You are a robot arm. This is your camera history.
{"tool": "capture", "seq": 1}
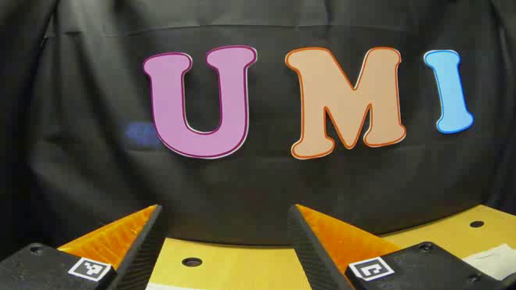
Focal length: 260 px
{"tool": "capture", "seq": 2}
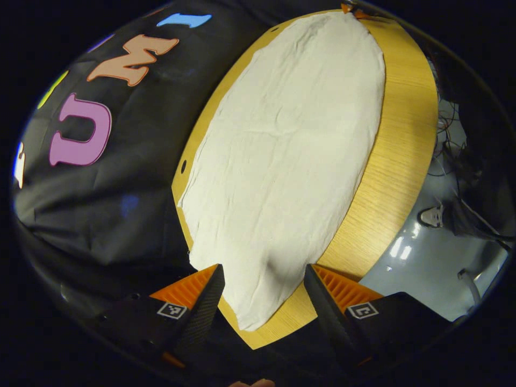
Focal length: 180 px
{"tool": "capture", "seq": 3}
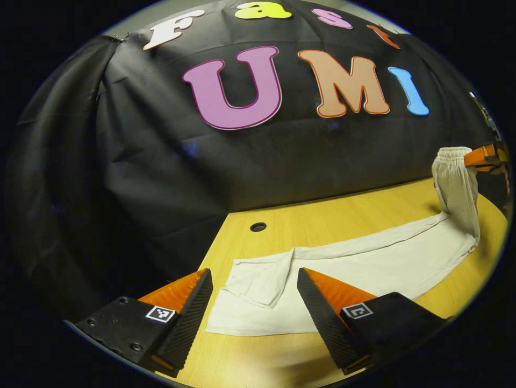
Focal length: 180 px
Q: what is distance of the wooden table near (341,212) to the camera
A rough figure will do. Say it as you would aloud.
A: Four hundred ninety-seven millimetres
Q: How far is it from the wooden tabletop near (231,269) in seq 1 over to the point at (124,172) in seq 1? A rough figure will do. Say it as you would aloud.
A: Four hundred twenty-three millimetres
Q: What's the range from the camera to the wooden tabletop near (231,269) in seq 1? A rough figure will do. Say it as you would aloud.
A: Five hundred seventy-seven millimetres
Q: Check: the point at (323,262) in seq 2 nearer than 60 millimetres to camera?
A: No
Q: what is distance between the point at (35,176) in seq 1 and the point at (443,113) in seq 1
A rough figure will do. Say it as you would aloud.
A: One thousand three hundred fourteen millimetres
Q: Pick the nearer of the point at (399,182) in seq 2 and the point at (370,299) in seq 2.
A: The point at (370,299) in seq 2
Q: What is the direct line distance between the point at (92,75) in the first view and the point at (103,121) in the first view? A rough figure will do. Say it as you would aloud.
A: One hundred sixty millimetres
